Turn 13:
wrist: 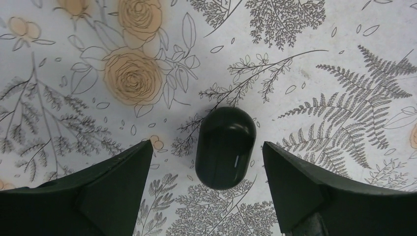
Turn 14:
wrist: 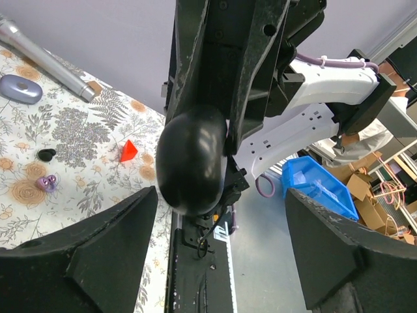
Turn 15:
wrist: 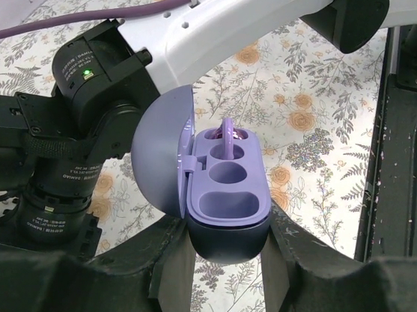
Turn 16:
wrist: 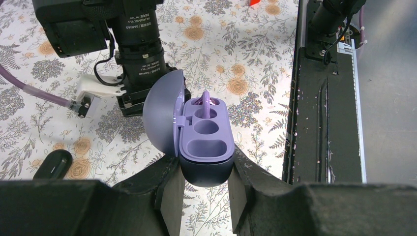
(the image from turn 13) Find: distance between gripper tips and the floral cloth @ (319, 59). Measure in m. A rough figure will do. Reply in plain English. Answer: Distance from the fingertips to the floral cloth @ (319, 59): 0.10 meters.
